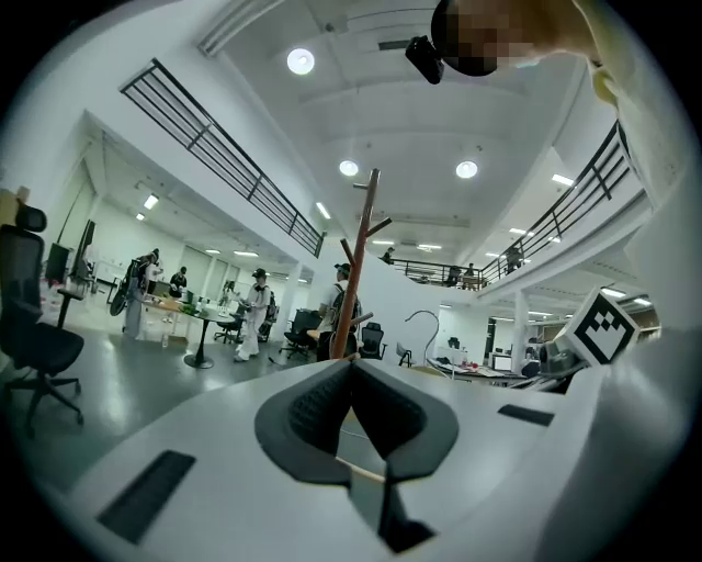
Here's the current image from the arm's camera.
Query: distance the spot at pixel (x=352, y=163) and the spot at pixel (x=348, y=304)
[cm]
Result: approximately 569.3 cm
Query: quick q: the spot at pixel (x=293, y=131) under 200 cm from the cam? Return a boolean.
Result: false
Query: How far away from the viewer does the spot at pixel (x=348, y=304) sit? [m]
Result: approximately 0.463 m
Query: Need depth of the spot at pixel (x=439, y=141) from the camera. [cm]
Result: approximately 360.0 cm
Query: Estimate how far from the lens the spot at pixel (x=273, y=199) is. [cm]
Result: approximately 403.3 cm
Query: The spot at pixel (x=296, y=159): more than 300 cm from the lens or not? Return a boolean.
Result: true
